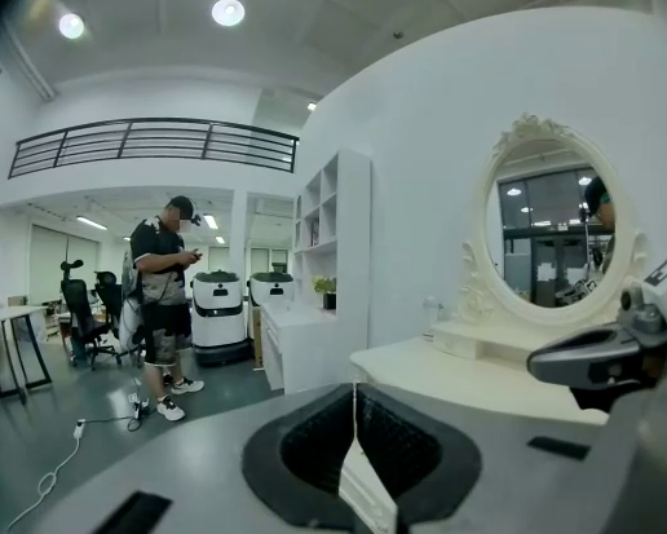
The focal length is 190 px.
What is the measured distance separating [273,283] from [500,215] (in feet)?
7.411

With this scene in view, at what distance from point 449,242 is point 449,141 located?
1.630 ft

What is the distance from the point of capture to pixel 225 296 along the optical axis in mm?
2080

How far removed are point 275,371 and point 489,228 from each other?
1.801 meters

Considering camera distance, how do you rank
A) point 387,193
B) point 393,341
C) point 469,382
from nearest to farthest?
point 469,382 → point 393,341 → point 387,193

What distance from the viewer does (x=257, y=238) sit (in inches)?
180.93

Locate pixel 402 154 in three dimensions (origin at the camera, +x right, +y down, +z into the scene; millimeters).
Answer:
(399, -683, 1048)

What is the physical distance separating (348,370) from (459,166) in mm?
1330

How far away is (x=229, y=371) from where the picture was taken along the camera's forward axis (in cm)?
179.2

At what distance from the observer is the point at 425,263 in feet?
2.888

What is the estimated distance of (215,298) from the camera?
200.2cm

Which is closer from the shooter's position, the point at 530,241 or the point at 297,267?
the point at 530,241

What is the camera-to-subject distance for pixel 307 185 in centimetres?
178.4

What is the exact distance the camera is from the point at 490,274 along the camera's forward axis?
1.842 feet

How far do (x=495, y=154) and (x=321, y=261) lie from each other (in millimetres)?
1524

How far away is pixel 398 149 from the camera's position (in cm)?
107.9

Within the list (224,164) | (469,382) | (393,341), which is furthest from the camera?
(224,164)

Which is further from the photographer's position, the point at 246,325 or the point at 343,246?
the point at 246,325

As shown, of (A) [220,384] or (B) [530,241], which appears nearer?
(B) [530,241]

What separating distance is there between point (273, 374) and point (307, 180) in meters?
2.477

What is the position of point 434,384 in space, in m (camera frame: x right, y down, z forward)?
(0.252, 0.295, 0.397)

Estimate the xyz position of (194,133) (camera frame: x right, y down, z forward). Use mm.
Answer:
(-2412, -2324, 2699)

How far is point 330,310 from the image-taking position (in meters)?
1.440
